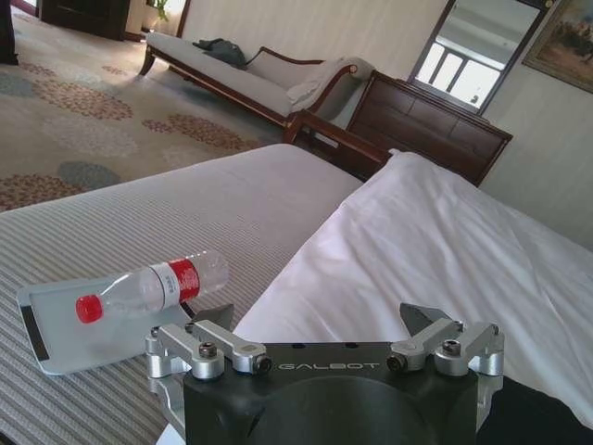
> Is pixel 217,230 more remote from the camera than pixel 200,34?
No.
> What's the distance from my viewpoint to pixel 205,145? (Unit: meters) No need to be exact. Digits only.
2.4
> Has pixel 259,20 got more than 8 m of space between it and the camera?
No.
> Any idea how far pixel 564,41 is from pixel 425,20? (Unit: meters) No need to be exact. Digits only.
1.0
